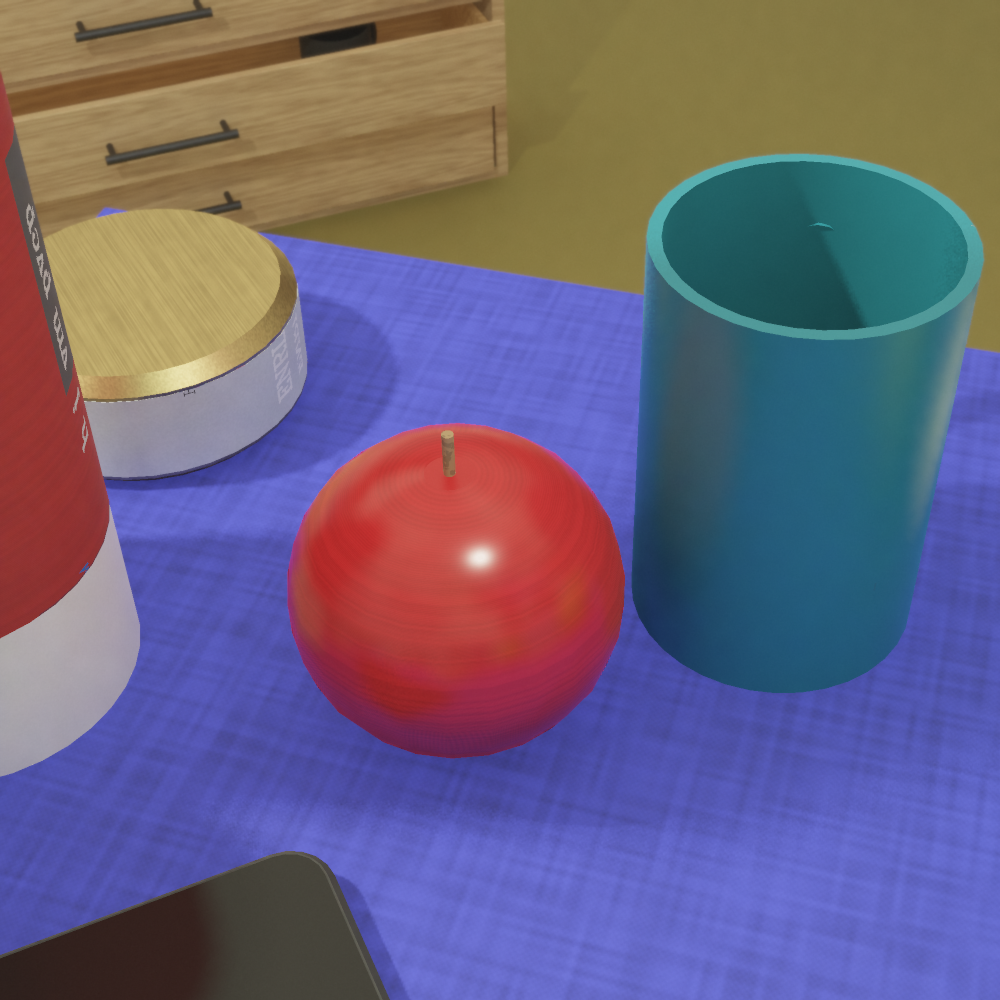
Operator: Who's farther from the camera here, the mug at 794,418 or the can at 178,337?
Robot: the can
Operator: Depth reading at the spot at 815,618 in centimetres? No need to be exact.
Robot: approx. 35 centimetres
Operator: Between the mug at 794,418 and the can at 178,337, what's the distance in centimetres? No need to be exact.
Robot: approx. 17 centimetres
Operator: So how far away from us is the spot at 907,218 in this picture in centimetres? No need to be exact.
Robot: approx. 35 centimetres
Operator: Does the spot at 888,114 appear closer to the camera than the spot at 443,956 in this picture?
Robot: nope
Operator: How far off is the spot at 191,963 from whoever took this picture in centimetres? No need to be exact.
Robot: approx. 31 centimetres
